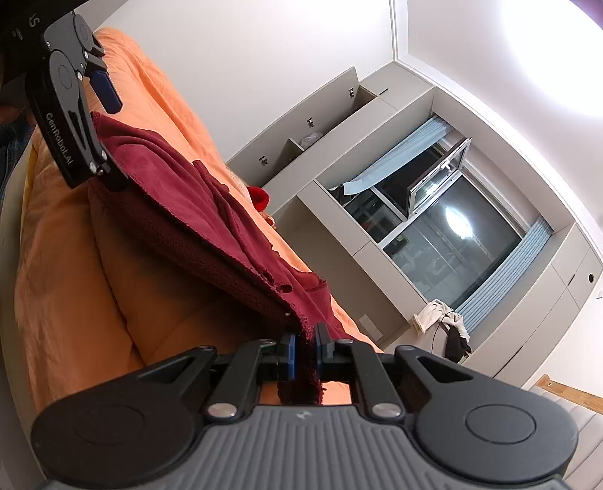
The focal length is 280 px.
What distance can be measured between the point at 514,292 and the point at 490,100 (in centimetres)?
178.9

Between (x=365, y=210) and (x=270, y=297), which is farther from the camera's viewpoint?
(x=365, y=210)

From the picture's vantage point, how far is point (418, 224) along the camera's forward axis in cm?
277.7

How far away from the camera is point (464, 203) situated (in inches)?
104.82

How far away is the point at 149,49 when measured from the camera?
3.493ft

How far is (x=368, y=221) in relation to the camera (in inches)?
111.69

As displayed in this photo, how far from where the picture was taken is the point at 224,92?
1661mm

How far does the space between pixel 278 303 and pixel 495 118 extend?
291.8 centimetres

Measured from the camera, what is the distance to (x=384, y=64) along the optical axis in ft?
7.464

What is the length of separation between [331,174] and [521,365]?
2.226m

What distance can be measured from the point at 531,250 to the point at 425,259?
3.796 ft

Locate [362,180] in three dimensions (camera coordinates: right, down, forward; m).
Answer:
(0.523, -0.771, 2.449)

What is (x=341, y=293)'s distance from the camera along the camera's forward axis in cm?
252.3

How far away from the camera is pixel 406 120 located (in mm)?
2356

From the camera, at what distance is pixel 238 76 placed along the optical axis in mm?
1619

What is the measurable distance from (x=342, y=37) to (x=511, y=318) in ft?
8.606

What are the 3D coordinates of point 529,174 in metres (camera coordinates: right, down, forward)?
(2.073, -0.835, 1.873)

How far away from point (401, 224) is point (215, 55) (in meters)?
2.217

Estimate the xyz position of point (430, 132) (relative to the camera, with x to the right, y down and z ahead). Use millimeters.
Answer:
(1318, -1397, 2507)

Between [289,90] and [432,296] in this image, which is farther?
[432,296]

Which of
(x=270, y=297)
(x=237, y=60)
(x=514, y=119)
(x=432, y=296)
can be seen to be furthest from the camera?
(x=432, y=296)

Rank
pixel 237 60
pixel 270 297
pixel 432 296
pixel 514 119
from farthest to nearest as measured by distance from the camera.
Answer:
1. pixel 432 296
2. pixel 514 119
3. pixel 237 60
4. pixel 270 297

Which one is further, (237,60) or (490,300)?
(490,300)
